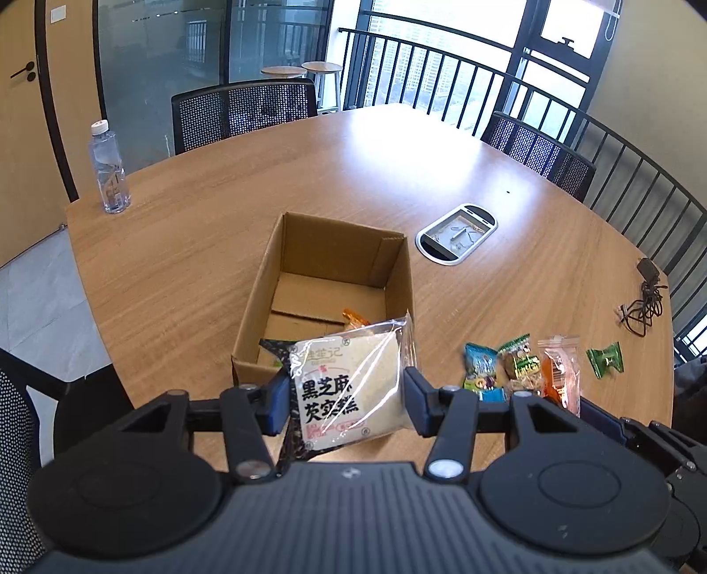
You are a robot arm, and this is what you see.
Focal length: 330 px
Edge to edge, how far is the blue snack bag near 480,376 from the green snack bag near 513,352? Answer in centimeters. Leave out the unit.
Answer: 0.9
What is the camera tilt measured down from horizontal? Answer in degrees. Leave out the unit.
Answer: 47
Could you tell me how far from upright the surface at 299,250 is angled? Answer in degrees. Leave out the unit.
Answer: 3
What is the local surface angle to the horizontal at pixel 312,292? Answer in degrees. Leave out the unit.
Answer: 3
